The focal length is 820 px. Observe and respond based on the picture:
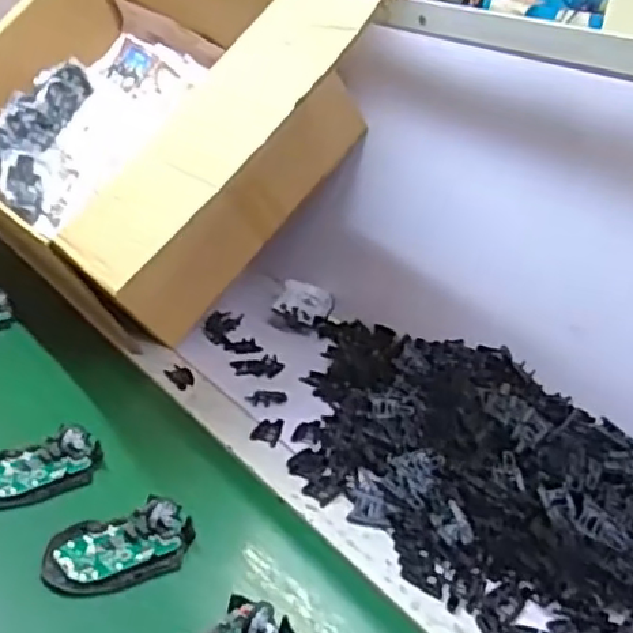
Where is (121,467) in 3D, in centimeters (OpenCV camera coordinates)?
(-16.9, 13.1, 71.2)

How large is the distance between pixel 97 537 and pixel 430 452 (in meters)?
0.31

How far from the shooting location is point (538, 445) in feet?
2.49

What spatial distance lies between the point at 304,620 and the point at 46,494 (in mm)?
233

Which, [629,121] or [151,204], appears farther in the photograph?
[629,121]

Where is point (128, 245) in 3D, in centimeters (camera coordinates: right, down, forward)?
(-15.4, -5.8, 66.6)

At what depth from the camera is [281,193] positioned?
2.991ft

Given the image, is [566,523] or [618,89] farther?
[618,89]

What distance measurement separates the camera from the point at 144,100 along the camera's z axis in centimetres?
109.6

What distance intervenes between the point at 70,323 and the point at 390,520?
448 millimetres

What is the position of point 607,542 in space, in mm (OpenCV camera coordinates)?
(232, 180, 676)

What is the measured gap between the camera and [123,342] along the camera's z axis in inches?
35.71

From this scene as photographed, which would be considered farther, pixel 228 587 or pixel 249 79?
pixel 249 79

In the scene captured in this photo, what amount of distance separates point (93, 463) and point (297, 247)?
18.49 inches

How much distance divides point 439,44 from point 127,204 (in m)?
0.42

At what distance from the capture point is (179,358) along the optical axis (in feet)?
2.92

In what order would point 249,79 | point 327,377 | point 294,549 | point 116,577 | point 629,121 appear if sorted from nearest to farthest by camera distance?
point 116,577, point 294,549, point 249,79, point 629,121, point 327,377

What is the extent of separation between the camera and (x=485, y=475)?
735 mm

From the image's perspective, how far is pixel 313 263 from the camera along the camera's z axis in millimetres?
1073

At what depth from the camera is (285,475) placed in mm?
731

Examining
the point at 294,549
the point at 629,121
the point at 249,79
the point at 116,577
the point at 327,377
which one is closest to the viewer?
the point at 116,577

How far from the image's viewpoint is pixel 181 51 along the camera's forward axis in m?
1.11

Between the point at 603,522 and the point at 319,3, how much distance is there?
1.692 ft
